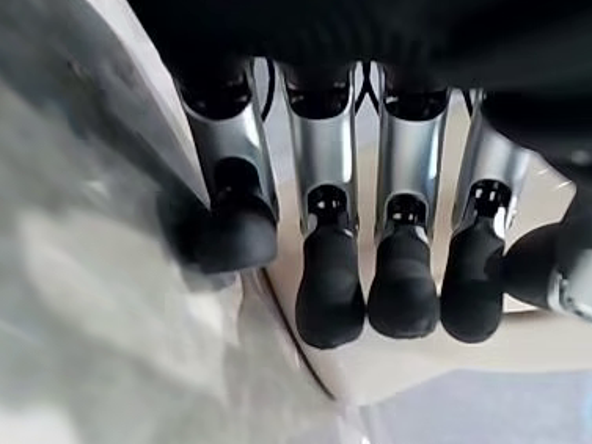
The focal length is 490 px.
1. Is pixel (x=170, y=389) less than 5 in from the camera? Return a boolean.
True
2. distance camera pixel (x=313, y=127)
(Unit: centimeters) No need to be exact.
13 cm.
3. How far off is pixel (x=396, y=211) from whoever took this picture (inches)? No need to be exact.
6 in.
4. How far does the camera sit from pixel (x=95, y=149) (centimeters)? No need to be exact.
10 cm.
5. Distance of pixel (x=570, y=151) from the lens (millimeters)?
63 mm.
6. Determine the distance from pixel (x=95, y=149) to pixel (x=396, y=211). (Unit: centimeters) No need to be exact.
8 cm.
